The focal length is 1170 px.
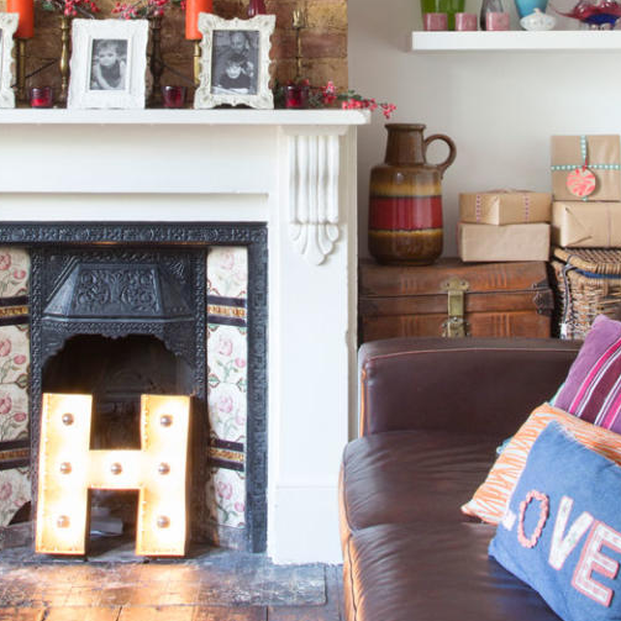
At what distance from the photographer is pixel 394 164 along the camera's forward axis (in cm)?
330

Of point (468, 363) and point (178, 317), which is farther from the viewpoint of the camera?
point (178, 317)

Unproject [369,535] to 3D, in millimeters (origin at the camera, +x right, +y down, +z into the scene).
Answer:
(108, 405, 2164)

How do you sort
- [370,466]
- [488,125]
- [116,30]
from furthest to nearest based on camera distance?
[488,125] → [116,30] → [370,466]

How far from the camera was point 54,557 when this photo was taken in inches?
125

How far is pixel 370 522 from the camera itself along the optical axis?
87.5 inches

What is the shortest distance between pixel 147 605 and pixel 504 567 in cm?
120

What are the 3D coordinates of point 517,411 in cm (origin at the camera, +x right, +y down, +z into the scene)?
(47, 23, 267)

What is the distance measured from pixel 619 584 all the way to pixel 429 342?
115cm

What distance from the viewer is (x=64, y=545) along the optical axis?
125 inches

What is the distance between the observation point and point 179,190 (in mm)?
3049

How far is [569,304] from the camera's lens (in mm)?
3161

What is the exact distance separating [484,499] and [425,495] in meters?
0.14

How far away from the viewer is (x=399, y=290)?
321cm

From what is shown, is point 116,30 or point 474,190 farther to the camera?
point 474,190

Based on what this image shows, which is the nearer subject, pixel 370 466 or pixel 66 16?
pixel 370 466

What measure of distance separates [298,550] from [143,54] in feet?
4.43

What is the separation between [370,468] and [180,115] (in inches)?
39.9

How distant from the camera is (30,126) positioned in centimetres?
302

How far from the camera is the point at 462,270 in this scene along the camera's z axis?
3.22 m

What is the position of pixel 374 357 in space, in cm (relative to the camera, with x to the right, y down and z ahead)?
(15, 11, 270)

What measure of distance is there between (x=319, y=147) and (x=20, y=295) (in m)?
0.92

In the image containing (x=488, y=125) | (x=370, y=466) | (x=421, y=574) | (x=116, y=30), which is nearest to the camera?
(x=421, y=574)
